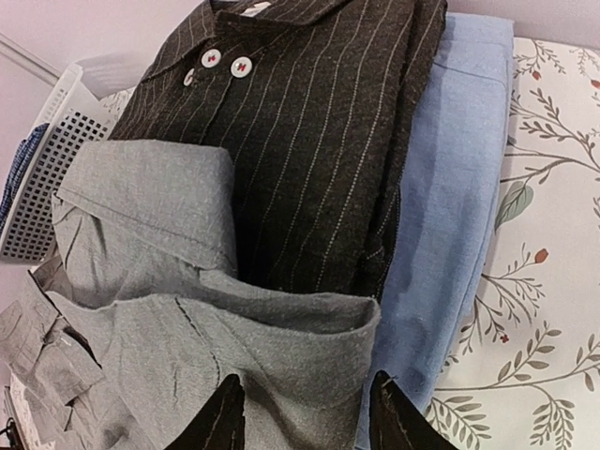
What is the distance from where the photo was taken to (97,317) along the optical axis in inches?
5.07

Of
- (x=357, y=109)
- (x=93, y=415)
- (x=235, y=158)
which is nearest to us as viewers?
(x=357, y=109)

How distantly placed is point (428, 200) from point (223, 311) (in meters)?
0.093

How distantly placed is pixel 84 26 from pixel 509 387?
1.923 feet

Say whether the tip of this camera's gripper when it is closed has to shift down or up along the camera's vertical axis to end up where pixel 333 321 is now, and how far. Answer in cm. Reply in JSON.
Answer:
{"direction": "up", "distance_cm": 2.5}

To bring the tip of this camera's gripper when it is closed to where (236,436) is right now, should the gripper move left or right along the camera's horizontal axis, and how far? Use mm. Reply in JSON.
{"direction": "left", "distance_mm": 21}

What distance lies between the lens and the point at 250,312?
0.089m

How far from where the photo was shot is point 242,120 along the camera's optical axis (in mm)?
135

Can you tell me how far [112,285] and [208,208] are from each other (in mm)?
80

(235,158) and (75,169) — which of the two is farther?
(75,169)

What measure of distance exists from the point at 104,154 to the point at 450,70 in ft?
0.587

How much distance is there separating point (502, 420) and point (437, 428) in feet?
0.109

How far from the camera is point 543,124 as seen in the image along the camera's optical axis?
14.4 cm

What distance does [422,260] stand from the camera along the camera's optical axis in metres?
0.126

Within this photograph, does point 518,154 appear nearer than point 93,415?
Yes

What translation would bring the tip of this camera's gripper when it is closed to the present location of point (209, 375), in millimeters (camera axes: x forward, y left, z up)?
(4, 33, 0)

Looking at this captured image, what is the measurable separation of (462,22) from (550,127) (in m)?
0.080

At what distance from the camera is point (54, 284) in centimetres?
38.4

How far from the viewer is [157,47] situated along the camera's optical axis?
0.353 m

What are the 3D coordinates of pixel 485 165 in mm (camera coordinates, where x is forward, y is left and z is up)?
(114, -75, 23)

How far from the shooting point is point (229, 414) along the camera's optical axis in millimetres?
75

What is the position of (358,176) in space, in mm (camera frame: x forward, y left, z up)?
(97, -17, 14)

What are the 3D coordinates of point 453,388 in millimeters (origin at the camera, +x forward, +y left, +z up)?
(129, -74, -80)

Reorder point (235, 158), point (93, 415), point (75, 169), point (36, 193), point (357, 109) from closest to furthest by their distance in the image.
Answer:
point (357, 109) → point (235, 158) → point (75, 169) → point (93, 415) → point (36, 193)

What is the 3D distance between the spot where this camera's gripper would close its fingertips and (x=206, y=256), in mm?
52

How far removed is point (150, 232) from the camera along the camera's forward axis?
0.112 metres
